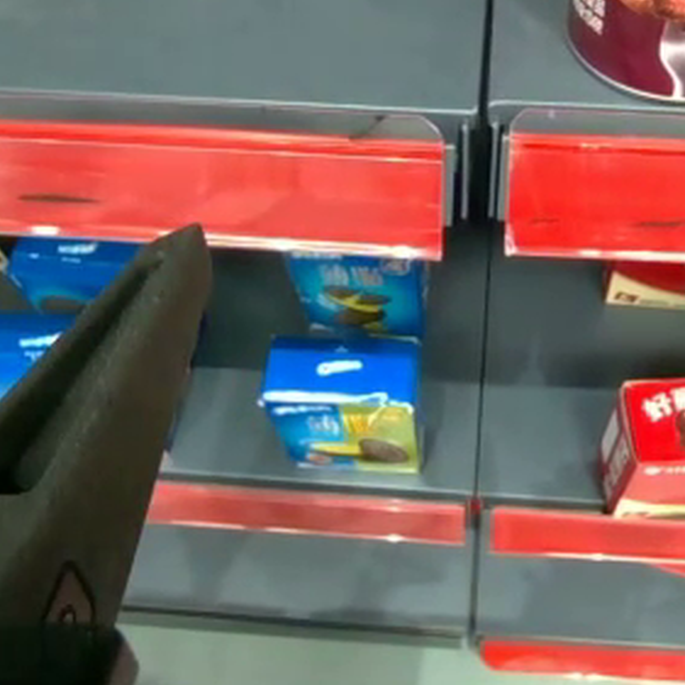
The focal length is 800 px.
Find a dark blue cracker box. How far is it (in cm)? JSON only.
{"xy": [337, 393], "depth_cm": 47.2}
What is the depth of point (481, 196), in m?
0.26
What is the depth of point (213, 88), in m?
0.24
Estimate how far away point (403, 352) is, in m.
0.48
